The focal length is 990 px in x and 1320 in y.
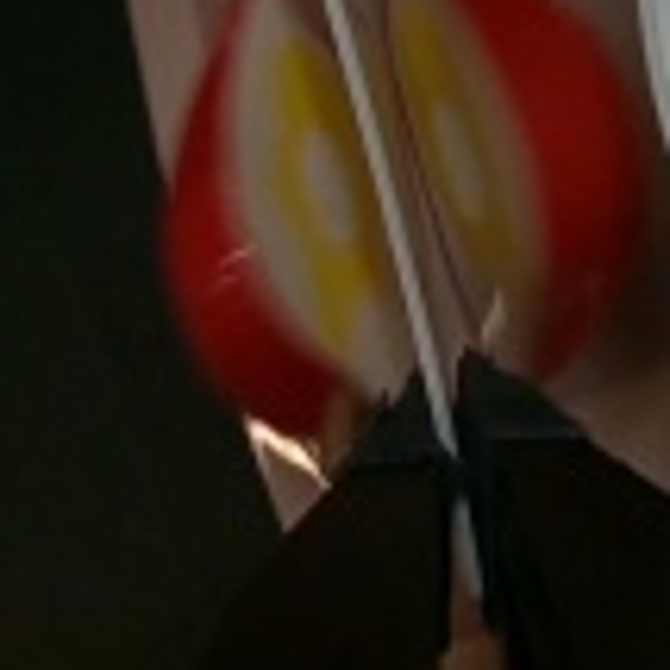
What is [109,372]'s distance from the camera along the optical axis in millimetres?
206

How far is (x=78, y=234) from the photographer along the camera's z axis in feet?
0.67

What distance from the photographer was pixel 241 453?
19.9 centimetres

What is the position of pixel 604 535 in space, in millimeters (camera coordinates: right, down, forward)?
(26, 15, 95)

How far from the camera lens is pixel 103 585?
21.2 centimetres

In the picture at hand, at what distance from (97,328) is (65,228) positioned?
1.7 cm

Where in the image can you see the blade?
(341,15)

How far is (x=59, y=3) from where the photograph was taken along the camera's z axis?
202 mm

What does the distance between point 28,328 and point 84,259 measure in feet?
0.06

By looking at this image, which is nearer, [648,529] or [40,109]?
[648,529]

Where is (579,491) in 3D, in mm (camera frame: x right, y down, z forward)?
(26, 12, 103)

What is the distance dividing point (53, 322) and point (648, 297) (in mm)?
120

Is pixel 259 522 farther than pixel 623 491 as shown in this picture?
Yes

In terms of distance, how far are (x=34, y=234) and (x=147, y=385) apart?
0.110 feet

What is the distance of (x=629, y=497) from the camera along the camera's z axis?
0.329 ft

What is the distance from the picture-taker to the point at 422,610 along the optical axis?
0.09 m

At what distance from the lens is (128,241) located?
20.2 centimetres
